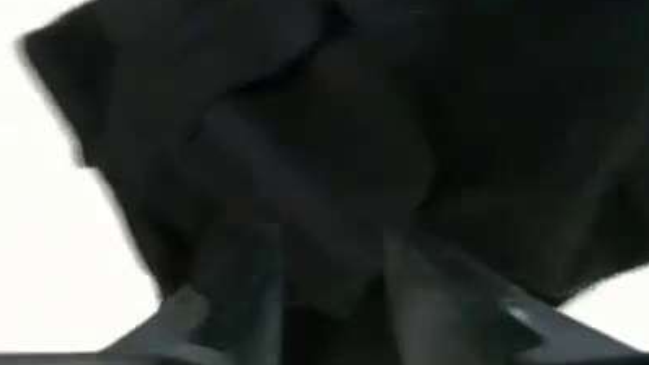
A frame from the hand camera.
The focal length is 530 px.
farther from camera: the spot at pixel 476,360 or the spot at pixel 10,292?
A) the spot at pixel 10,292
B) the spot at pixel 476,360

A

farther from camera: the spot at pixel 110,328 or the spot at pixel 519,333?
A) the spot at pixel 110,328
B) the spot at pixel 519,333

A

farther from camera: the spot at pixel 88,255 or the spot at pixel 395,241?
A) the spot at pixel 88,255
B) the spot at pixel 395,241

A

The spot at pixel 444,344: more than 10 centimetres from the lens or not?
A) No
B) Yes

A

